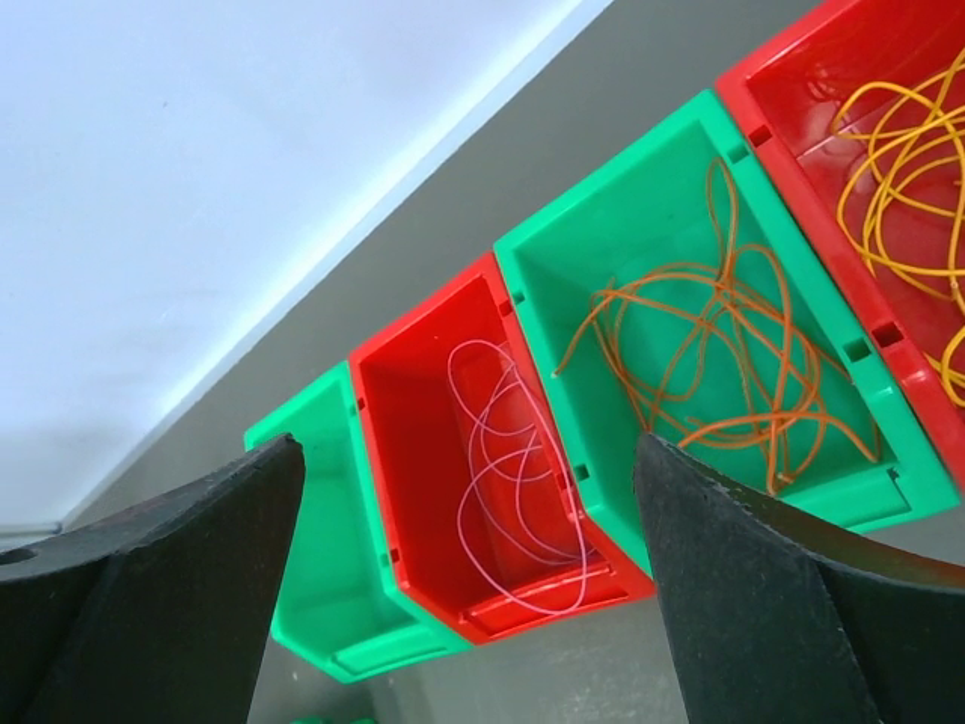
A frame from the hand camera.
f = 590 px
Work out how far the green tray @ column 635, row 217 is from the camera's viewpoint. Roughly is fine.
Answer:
approximately 297 millimetres
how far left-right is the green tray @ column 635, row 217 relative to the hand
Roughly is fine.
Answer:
right 81 millimetres
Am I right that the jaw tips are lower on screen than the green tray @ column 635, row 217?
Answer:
yes
